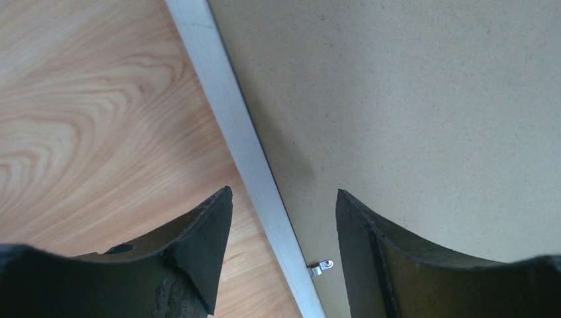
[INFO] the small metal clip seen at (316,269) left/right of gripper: right
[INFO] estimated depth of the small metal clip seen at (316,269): 21 cm
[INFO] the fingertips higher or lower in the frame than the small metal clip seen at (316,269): higher
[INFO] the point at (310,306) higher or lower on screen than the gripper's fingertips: lower
